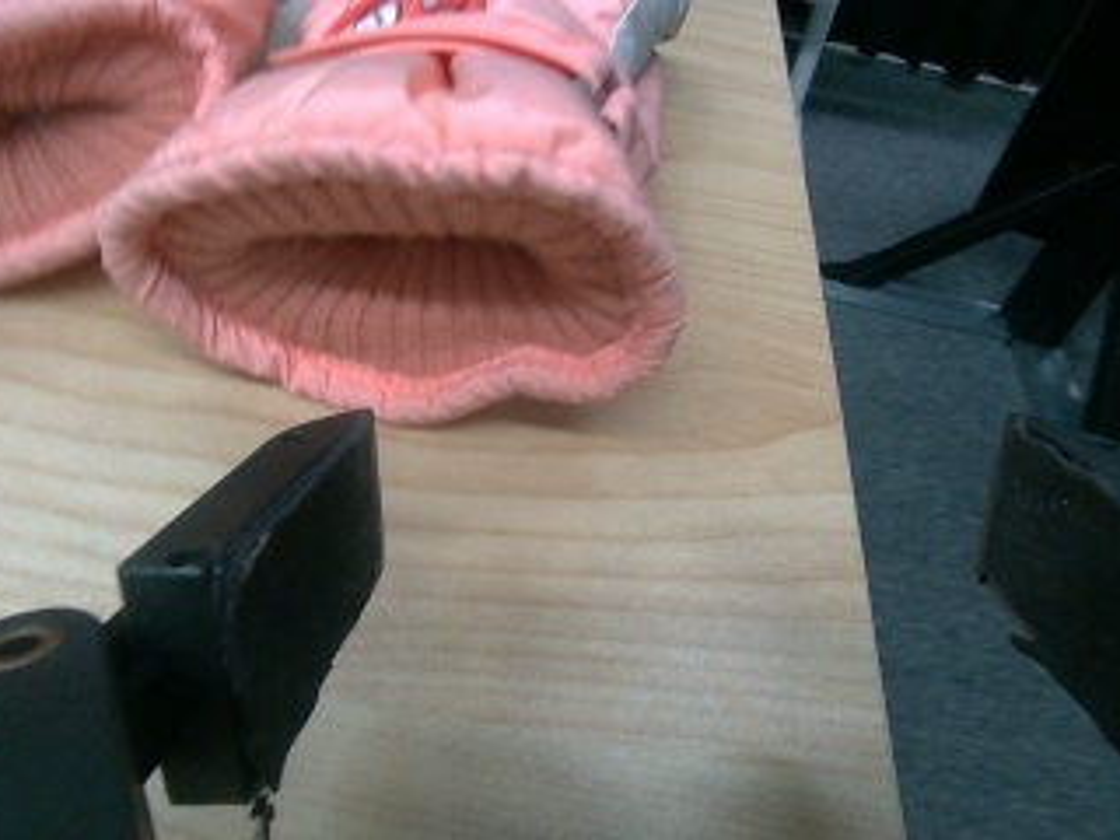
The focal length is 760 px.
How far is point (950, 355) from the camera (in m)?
1.190
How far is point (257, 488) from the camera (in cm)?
7.5
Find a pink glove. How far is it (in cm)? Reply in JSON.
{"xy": [467, 127], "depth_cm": 11.2}
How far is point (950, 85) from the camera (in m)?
1.964
